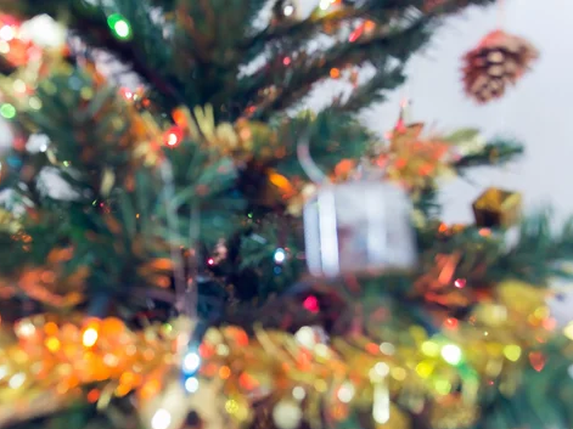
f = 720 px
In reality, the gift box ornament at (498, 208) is 0.031 meters wide.
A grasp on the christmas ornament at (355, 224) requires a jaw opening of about 0.060 meters.
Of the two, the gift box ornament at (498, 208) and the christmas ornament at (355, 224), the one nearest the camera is the christmas ornament.
